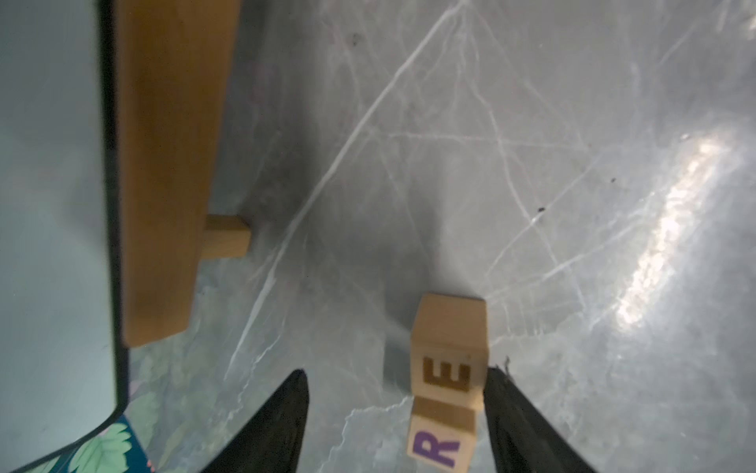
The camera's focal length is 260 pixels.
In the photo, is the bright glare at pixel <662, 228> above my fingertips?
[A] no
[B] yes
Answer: B
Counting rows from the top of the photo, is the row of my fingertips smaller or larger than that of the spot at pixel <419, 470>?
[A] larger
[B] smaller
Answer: B
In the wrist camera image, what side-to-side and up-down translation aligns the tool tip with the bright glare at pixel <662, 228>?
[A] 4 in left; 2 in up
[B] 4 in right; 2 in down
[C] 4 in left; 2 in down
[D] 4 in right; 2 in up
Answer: D
